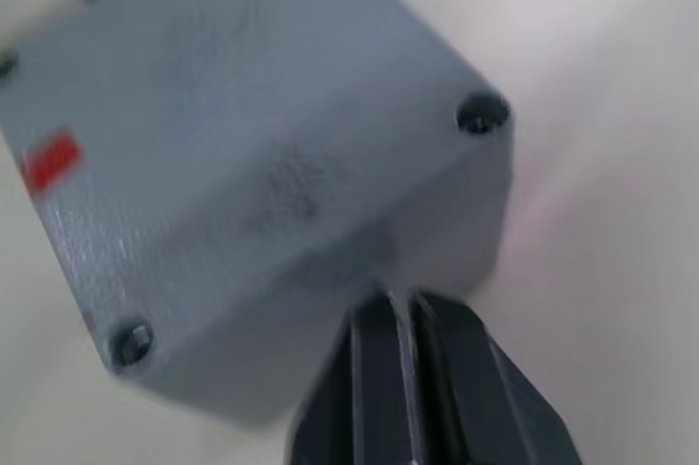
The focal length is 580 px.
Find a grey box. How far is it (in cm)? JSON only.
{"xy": [237, 138], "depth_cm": 9.2}
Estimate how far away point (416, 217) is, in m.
0.092
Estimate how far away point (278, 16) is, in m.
0.103
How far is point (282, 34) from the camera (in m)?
0.102
